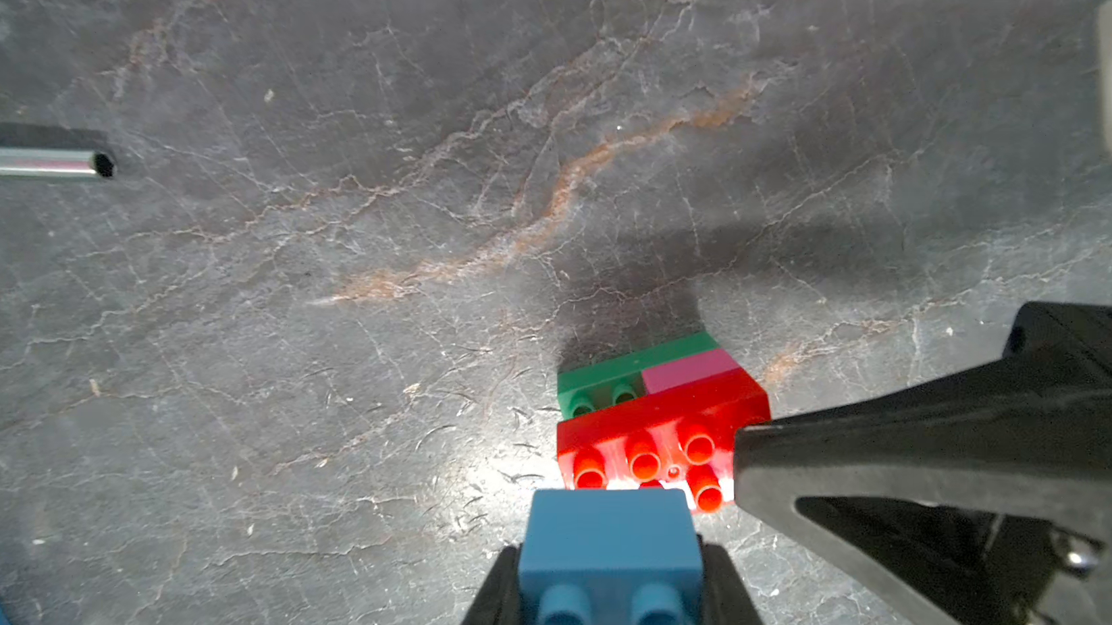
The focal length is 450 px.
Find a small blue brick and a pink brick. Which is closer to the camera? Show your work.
Small blue brick: pixel (610, 561), depth ≈ 8.1 cm
Pink brick: pixel (709, 364), depth ≈ 16.4 cm
Comparison: 8.1 < 16.4
Closer to the camera: small blue brick
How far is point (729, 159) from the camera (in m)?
0.168
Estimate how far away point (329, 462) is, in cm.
18.1
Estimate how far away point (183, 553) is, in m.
0.184
